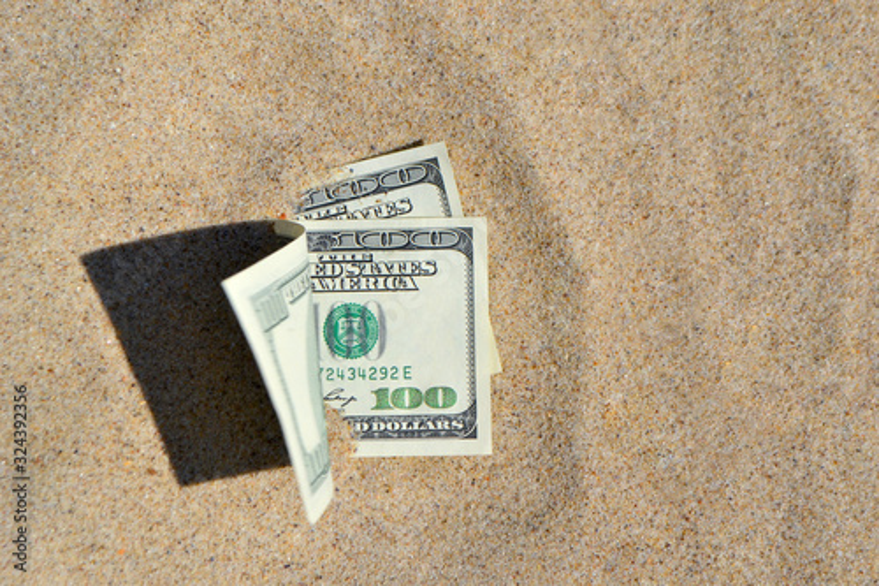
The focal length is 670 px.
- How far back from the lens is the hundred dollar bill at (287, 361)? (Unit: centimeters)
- Looks like 16.8 centimeters.
